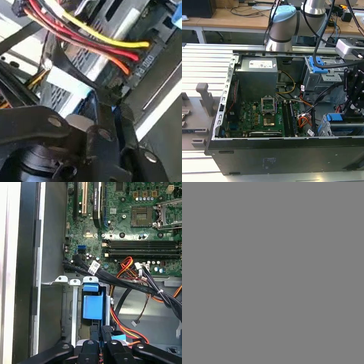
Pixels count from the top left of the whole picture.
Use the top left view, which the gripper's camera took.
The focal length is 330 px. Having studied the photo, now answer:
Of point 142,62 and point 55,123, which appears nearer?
point 55,123

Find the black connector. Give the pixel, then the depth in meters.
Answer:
(141, 63), 0.149 meters

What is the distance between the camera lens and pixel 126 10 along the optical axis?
6.31 inches

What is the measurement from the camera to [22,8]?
162mm

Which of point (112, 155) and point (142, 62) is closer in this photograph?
point (112, 155)

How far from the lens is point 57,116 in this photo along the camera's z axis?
11.5 centimetres

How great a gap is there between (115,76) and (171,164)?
0.108 m

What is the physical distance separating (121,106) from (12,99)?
0.352 feet

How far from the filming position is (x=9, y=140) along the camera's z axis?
0.301 ft

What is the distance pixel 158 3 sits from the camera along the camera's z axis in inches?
6.25

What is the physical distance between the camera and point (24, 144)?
3.84 inches

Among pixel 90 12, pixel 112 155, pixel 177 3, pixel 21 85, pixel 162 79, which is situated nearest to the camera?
pixel 112 155

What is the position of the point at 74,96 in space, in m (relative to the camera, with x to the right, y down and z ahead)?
(-0.009, 0.003, 0.170)

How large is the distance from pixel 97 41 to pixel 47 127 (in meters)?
0.060

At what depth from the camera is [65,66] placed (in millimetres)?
164

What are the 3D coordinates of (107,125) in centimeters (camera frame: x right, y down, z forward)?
(0.7, 1.4, 13.0)

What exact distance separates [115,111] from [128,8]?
47 millimetres

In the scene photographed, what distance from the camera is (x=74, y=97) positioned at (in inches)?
6.71
